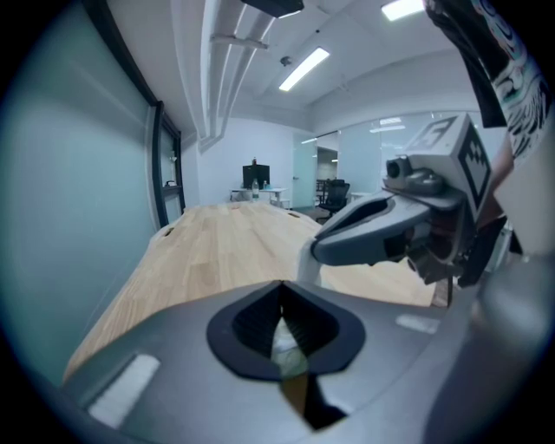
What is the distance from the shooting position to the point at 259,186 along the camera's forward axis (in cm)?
259.3

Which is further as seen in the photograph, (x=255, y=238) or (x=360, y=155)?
(x=360, y=155)

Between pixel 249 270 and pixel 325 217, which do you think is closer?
pixel 249 270

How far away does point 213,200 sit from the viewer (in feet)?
9.95

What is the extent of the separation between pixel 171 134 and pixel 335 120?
3.88m

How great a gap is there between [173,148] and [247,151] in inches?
75.18

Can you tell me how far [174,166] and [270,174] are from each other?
242.6cm

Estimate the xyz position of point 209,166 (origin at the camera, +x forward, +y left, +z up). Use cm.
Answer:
(282.2, 168.9, 118.2)

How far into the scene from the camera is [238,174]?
10.421 ft

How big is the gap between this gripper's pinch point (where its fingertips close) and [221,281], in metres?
0.23

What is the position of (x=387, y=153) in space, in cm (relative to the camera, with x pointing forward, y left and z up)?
(215.0, -226.1, 131.1)

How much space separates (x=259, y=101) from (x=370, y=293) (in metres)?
4.38

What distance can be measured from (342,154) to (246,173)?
2596 mm

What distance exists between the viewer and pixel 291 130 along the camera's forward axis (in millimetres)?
3565

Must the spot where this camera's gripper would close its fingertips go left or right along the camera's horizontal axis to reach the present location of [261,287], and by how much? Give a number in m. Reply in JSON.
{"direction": "left", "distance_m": 0.022}

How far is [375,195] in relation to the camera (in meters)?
0.13

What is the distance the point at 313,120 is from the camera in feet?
12.42

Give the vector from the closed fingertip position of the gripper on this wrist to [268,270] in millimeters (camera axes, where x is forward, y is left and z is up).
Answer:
(196, 36, -79)

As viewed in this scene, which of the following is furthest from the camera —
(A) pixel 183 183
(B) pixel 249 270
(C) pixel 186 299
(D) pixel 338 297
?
(A) pixel 183 183

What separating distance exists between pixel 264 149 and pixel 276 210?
3017 mm

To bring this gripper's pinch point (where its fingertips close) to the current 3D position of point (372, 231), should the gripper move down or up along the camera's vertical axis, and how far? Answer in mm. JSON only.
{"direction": "up", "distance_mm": 42}

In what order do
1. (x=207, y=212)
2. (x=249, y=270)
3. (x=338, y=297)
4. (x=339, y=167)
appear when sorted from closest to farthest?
(x=338, y=297) → (x=249, y=270) → (x=207, y=212) → (x=339, y=167)

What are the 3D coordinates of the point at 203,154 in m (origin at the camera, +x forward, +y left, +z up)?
(2.692, 1.814, 1.457)

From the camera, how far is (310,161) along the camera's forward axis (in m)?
4.11

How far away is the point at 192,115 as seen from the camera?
121.5 centimetres

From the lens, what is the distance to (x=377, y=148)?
2.31 m

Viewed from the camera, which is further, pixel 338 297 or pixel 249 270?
pixel 249 270
